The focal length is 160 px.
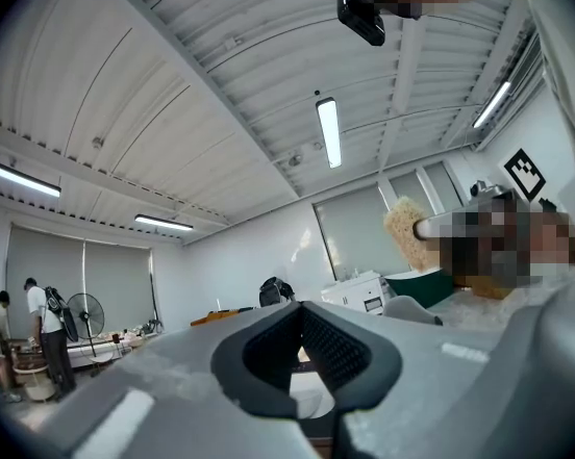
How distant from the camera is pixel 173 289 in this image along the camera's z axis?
3.613m

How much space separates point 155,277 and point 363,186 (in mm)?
5328

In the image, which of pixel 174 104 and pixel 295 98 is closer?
pixel 174 104

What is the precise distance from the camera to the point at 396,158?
97.77 inches

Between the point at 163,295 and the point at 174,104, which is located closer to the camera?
the point at 174,104

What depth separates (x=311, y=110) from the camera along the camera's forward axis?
146.4 centimetres

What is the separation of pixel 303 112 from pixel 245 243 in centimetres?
297.0

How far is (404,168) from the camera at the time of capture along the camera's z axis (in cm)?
262.9

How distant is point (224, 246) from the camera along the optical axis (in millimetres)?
3865

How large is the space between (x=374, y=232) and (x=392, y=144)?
166.6 cm

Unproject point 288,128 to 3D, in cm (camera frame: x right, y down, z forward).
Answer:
(-0.3, -120.9, 166.7)

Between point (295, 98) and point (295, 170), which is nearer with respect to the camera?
point (295, 98)

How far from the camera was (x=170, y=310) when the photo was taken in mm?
3304

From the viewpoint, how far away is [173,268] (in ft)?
12.559

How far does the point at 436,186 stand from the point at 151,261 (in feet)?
22.244

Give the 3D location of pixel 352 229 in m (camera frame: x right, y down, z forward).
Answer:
(1.308, 0.008, 3.006)

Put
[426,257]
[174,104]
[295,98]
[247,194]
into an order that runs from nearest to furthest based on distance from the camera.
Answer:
1. [426,257]
2. [174,104]
3. [295,98]
4. [247,194]

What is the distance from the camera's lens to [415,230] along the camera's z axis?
15.9cm

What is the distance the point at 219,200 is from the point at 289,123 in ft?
6.473

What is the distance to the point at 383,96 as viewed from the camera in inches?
51.45

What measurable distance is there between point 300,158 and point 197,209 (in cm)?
229.9

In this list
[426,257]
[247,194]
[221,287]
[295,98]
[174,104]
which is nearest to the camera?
[426,257]

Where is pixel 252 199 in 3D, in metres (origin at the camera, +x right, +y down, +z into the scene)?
(-0.721, -0.618, 3.156)
